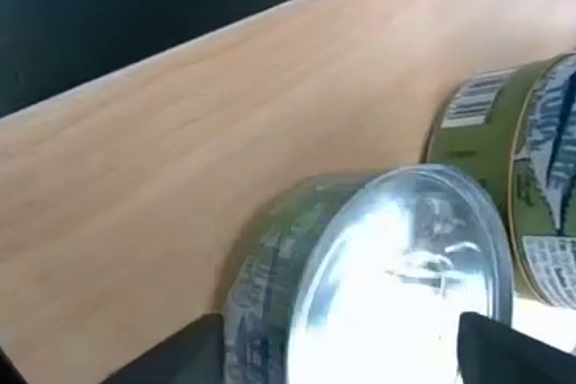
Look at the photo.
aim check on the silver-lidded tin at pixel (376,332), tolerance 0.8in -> yes
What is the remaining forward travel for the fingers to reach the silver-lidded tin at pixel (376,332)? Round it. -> About 1cm along the axis.
